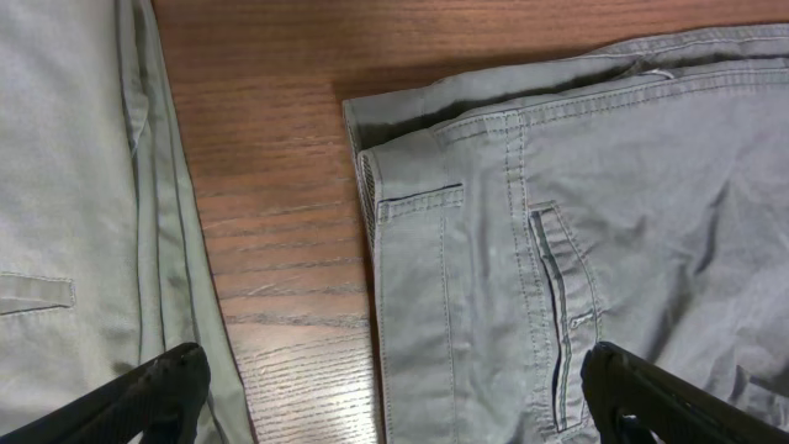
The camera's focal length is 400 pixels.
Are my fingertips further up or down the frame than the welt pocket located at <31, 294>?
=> Down.
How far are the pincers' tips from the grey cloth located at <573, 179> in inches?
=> 6.8
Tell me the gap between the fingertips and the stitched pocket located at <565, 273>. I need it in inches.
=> 6.3
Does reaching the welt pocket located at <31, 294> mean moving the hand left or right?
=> left
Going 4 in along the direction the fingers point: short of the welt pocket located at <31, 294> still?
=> No.
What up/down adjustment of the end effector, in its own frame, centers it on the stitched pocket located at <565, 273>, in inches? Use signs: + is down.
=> 2.0
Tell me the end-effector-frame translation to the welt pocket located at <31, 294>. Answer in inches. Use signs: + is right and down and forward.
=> [-6.1, 1.2, 2.6]
